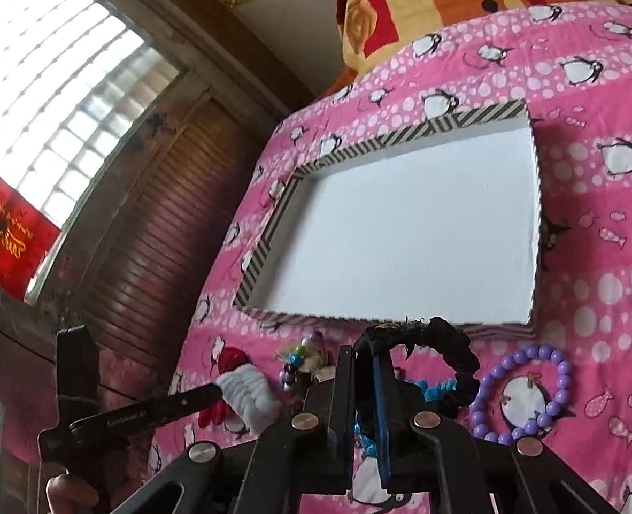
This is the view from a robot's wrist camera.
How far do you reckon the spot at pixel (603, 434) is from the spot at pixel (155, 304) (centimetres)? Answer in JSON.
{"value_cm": 71.8}
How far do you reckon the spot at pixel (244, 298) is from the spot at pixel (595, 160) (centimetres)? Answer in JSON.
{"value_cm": 41.0}
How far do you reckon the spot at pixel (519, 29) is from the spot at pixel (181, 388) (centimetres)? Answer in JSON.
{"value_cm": 71.5}
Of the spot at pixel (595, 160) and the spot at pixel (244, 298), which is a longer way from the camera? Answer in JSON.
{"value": "spot at pixel (244, 298)"}
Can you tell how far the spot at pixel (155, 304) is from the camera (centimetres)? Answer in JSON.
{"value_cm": 62.9}
